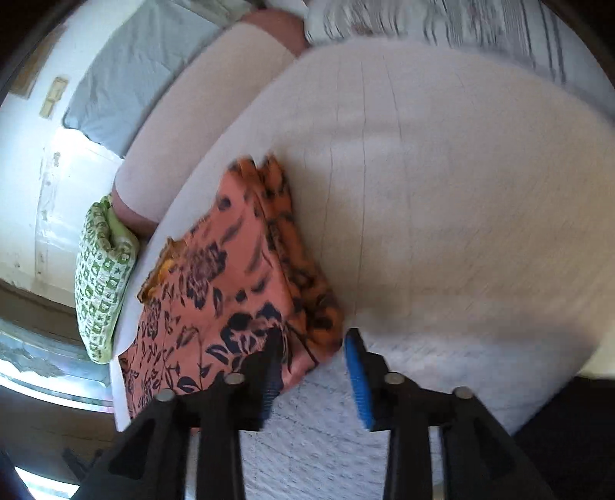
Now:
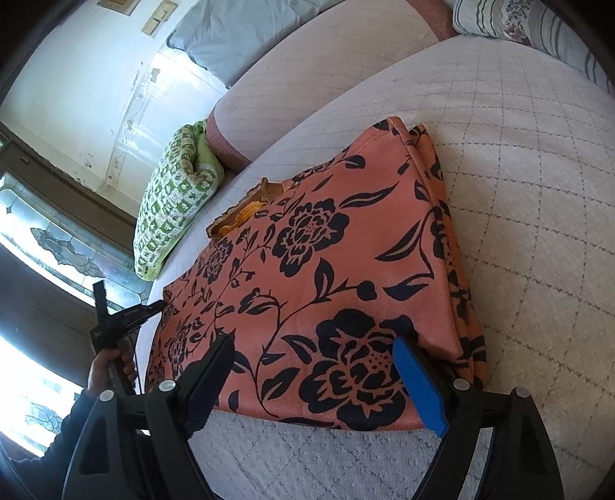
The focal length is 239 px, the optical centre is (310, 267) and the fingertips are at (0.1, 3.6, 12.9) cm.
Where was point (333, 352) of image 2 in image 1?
[237, 348]
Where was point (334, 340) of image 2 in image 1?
[232, 339]
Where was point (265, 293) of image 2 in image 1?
[189, 327]
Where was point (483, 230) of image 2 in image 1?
[323, 221]
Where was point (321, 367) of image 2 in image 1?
[235, 362]
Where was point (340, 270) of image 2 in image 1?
[225, 290]
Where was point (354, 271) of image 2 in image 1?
[233, 286]
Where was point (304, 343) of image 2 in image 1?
[219, 349]
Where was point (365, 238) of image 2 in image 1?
[236, 260]
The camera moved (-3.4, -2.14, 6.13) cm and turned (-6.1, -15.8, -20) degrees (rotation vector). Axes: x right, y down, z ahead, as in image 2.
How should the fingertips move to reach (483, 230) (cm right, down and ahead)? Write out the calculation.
In image 1: (323, 221)
Lens distortion: too large to triangulate
Depth ≈ 12.8 cm
Right of the camera ≈ 11.6 cm
Down from the camera ≈ -2.4 cm
From the fingertips = (right, down, depth) - fingertips = (11.6, -2.4, 12.8) - (0.1, 3.6, 12.9) = (11.5, -6.0, -0.1) cm
Between the fingers? no
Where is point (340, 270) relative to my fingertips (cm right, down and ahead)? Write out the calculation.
In image 1: (225, 290)
Lens distortion: too large to triangulate
Depth ≈ 14.4 cm
Right of the camera = (x - centre x) × depth / focal length = (340 - 310) × 14.4 / 239 = 1.8 cm
Down from the camera = (y - centre y) × depth / focal length = (270 - 267) × 14.4 / 239 = 0.2 cm
From the fingertips = (right, down, depth) - fingertips = (1.8, 0.2, 14.4) - (0.1, 3.6, 12.9) = (1.7, -3.4, 1.5) cm
Between the fingers? no
